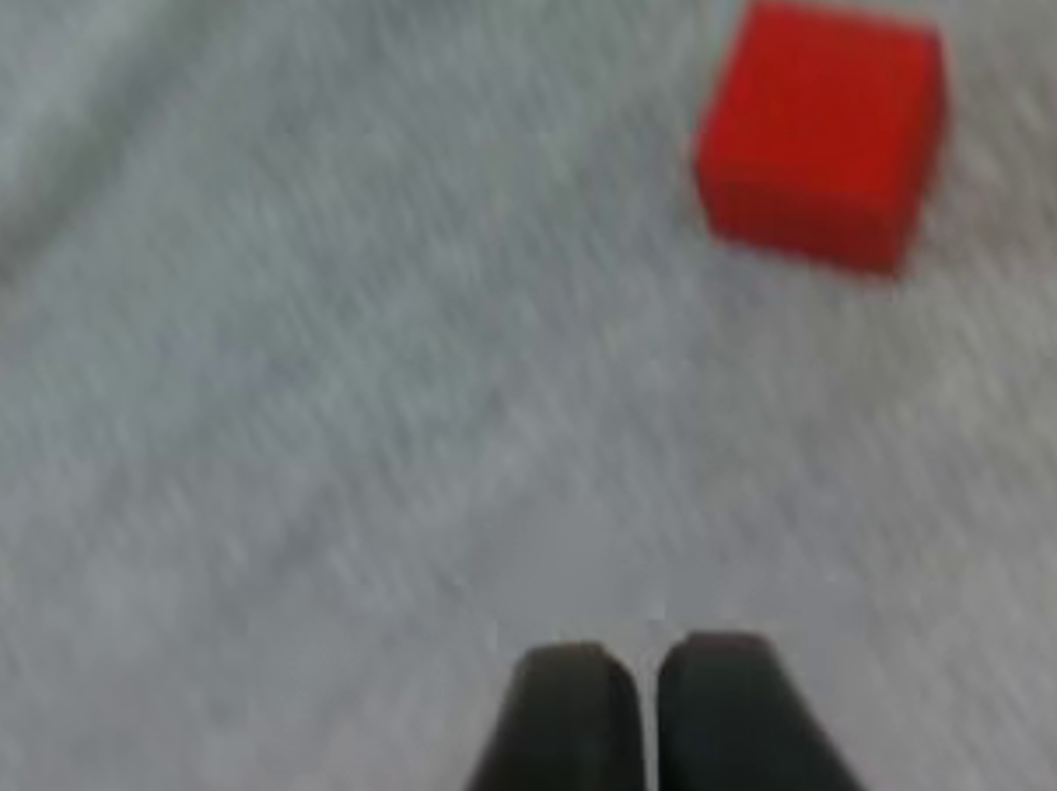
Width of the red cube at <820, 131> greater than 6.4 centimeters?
No
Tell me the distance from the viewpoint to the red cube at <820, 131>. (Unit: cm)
40.1 centimeters, roughly.
